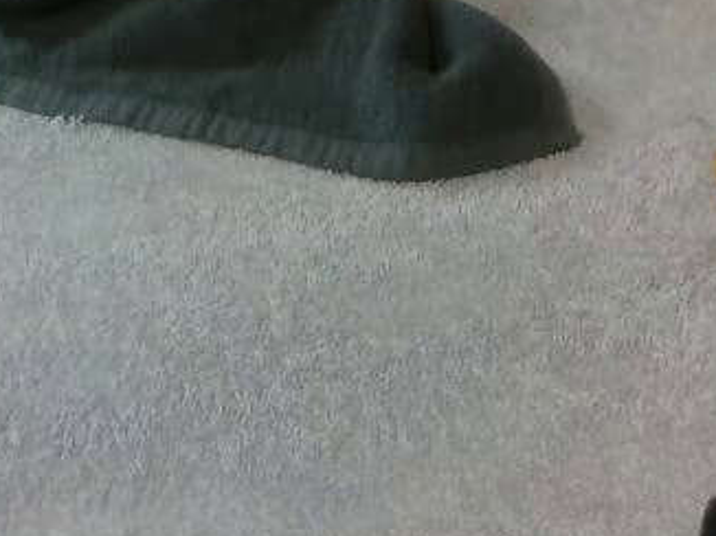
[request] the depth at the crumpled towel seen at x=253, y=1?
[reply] around 52.9cm
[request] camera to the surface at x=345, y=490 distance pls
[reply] around 37.0cm
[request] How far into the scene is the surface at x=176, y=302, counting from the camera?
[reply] around 43.1cm
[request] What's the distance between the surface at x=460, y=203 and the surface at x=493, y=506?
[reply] around 12.1cm
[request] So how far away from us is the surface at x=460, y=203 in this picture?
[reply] around 44.5cm
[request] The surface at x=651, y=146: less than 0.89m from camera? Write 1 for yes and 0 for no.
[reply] 1
